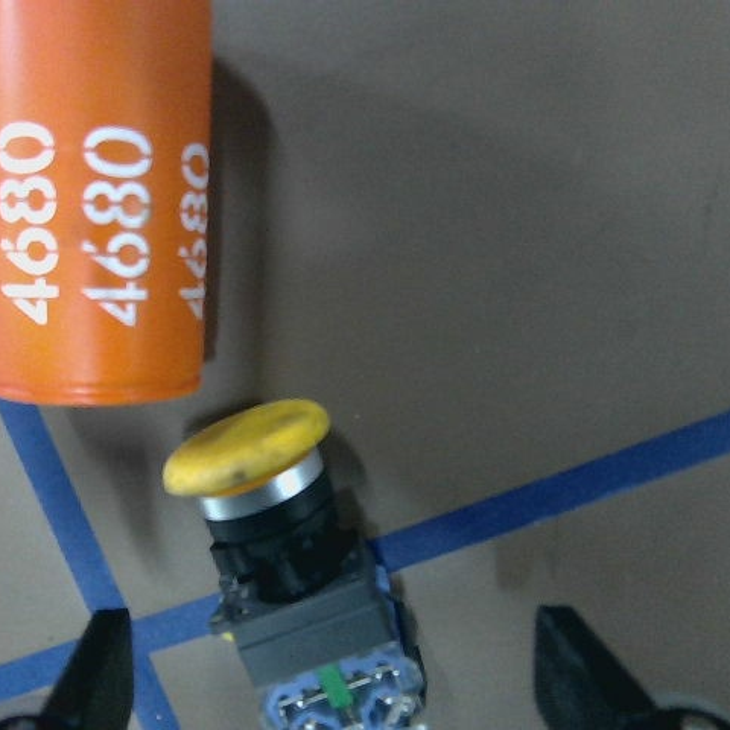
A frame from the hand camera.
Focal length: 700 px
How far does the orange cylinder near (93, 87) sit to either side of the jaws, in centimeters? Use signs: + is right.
-4.5
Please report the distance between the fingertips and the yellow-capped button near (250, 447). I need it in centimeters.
4.9
